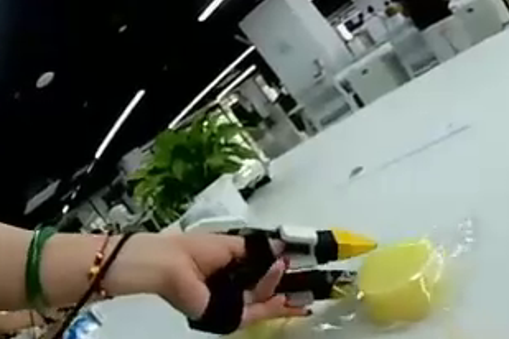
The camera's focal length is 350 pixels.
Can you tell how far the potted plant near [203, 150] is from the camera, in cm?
93.1 centimetres
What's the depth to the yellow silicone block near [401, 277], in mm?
262 millimetres
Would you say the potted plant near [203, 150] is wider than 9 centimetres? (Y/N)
Y
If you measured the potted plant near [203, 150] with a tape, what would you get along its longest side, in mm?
371 millimetres
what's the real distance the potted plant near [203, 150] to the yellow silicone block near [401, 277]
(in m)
0.757 metres
